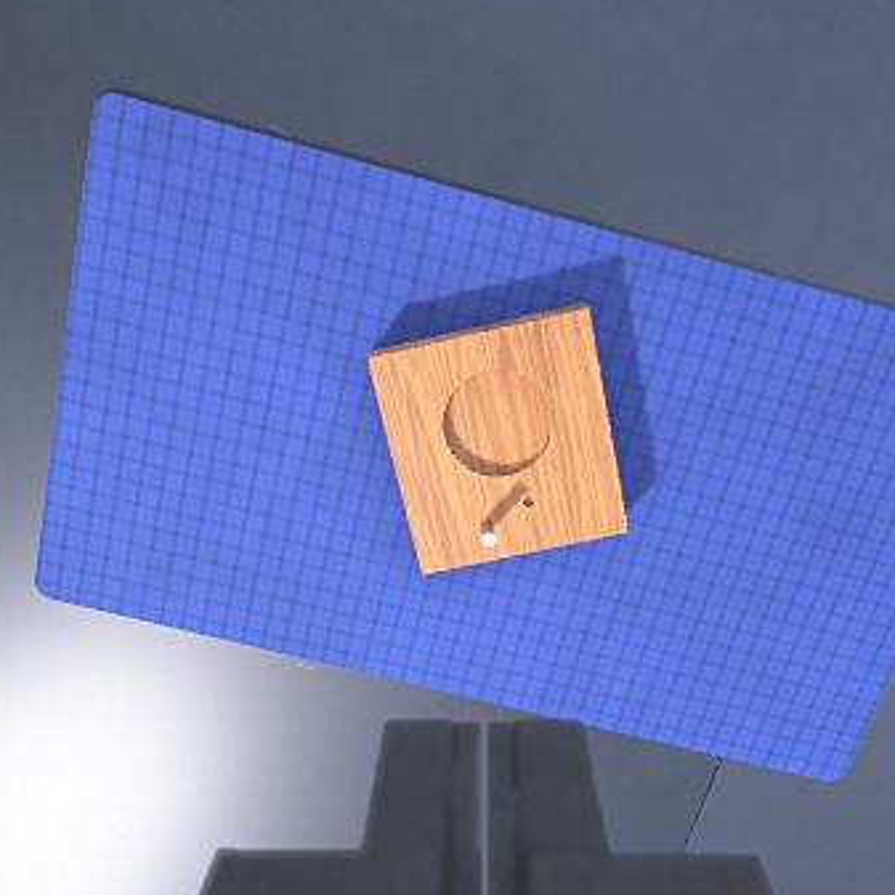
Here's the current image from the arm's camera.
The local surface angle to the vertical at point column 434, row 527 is 90 degrees.
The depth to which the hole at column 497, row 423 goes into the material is 0.2 in.
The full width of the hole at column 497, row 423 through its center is 1.8 in.
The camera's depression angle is 76 degrees.
